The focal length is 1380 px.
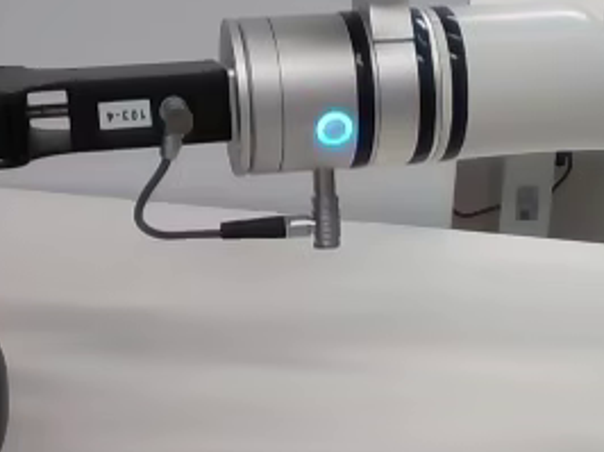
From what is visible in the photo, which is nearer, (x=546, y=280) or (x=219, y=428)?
(x=219, y=428)

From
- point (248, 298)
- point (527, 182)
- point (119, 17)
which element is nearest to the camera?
point (248, 298)

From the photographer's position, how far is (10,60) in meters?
0.859

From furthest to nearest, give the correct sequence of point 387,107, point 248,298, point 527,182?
point 527,182
point 248,298
point 387,107

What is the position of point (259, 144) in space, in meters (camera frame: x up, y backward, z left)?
(0.028, -0.472, 0.014)

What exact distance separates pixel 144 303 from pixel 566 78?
28.0 cm

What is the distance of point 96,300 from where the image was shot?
26.80 inches

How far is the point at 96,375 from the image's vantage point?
0.587 metres

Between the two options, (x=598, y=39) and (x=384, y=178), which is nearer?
(x=598, y=39)

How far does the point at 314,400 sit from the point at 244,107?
15.4 centimetres

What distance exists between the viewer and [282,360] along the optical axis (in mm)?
613

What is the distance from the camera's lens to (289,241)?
2.587 feet

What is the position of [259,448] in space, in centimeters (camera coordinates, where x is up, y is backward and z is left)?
(-8.5, -52.4, 1.6)

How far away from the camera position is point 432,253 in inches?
30.76

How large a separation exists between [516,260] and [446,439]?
0.252 metres

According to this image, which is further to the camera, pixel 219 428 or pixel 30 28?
pixel 30 28

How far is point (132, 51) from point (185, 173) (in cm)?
8.1

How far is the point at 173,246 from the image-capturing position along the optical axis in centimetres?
77.5

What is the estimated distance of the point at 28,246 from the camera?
76.3cm

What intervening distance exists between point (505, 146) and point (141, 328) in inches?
8.99

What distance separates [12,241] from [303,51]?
0.344 metres

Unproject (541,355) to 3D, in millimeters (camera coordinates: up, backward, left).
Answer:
(-60, -632, -111)

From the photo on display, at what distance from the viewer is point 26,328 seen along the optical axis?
63.8cm
